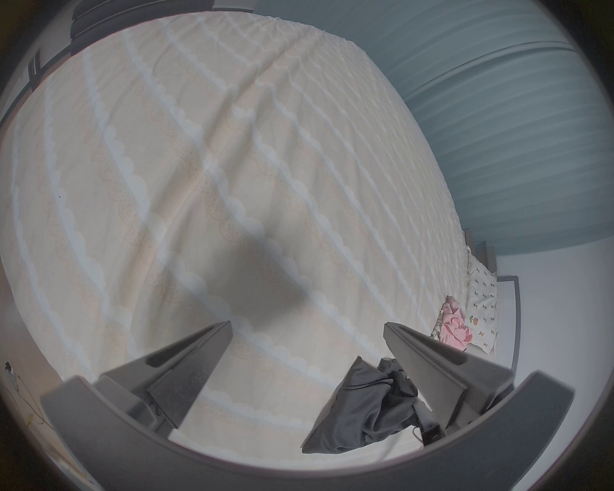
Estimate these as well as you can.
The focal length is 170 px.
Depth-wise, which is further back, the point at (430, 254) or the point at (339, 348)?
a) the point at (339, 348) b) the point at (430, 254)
b
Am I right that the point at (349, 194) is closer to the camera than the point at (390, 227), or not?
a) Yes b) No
a
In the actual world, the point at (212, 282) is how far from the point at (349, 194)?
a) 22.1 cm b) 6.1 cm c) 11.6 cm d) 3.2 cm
a
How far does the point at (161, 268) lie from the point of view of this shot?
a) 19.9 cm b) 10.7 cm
b
